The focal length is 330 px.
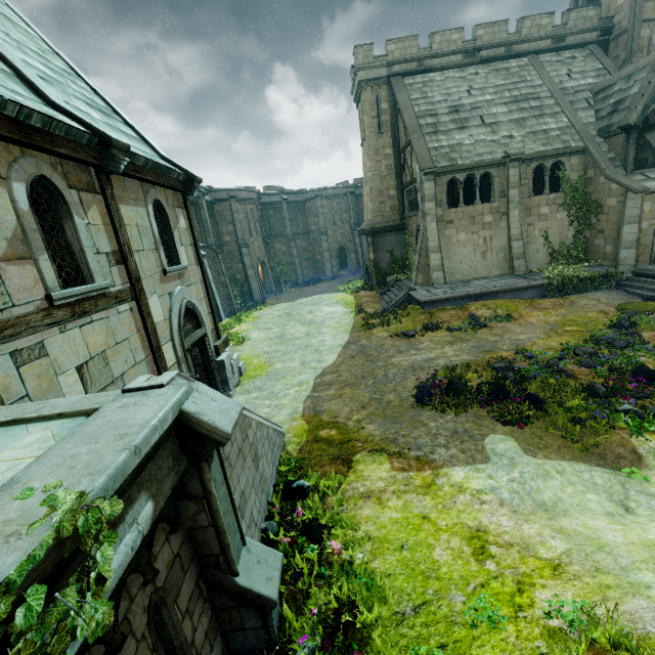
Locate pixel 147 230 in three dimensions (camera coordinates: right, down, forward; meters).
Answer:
(-4.70, -2.53, 8.57)

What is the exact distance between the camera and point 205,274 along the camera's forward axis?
11.8m

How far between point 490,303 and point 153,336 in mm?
15457

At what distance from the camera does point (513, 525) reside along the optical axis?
18.0 ft

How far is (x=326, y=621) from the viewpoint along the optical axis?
14.8 ft

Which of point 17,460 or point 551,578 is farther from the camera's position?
point 551,578

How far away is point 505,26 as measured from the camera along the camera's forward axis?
861 inches

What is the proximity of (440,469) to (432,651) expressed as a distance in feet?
11.3

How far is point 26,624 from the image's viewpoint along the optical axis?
5.10 ft

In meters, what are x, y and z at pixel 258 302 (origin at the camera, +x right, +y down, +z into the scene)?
(-6.16, -2.24, 29.22)

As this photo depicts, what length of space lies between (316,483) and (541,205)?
2117 cm

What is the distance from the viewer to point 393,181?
80.2 ft

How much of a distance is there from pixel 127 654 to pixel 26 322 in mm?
4457

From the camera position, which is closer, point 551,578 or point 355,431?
point 551,578

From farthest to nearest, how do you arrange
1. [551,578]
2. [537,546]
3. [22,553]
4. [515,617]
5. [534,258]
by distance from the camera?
[534,258], [537,546], [551,578], [515,617], [22,553]

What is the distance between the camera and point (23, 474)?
2.42m

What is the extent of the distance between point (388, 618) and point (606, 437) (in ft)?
20.7

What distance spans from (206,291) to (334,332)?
788 cm

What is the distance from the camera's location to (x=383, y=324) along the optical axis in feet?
57.1

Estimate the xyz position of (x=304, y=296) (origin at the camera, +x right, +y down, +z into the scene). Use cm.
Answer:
(-214, -290, 3042)

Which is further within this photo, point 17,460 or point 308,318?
point 308,318

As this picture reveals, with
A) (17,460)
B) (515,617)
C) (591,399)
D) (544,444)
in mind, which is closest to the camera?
(17,460)

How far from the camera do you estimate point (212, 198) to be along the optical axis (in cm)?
2827
